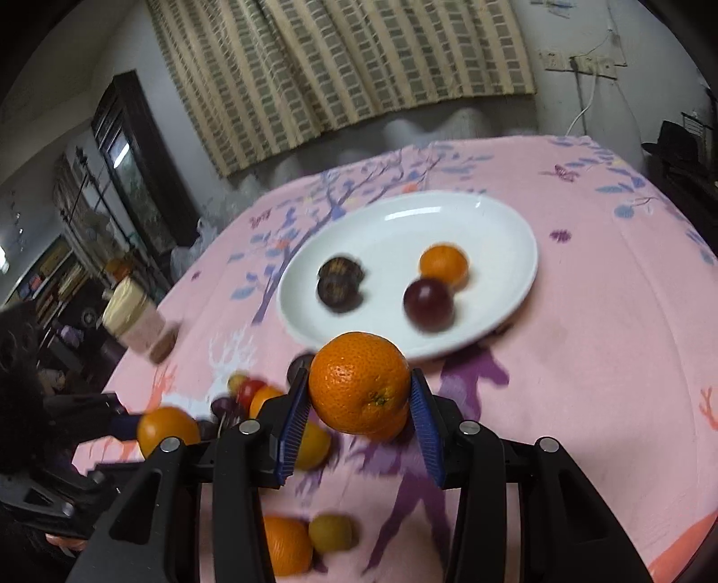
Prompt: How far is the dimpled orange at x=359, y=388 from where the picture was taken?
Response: 100 mm.

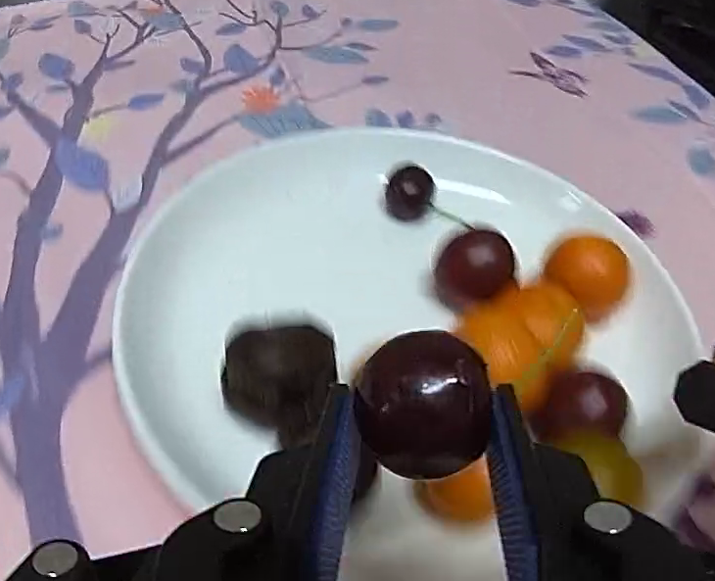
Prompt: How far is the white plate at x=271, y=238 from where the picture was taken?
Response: 296 mm.

